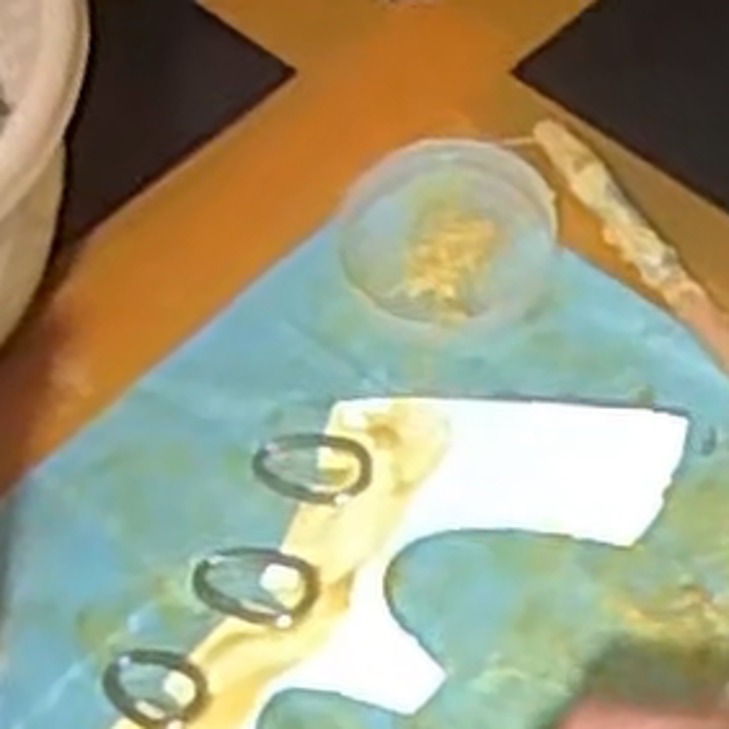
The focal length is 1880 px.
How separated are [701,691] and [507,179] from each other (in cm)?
16.1

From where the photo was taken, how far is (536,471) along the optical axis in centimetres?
50.8

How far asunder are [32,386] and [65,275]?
0.117 feet

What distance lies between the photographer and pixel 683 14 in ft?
1.952

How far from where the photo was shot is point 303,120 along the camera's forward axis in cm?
58.0

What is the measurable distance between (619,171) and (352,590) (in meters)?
0.151

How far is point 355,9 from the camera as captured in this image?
0.608 metres

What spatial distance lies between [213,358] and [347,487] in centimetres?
6.0

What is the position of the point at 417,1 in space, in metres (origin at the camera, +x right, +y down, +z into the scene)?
(0.017, -0.118, 0.605)

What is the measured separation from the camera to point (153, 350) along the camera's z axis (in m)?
0.548

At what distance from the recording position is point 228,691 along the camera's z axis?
1.597ft

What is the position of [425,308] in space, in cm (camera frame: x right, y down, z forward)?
(1.7, -1.6, 54.4)

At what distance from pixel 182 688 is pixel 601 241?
17.2 cm

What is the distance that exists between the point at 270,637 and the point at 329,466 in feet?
0.165

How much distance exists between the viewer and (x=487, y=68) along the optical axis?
58.6 cm

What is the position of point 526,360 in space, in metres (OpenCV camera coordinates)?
(0.046, -0.001, 0.535)

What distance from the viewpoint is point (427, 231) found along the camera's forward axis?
552mm

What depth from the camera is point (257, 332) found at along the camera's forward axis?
0.546m
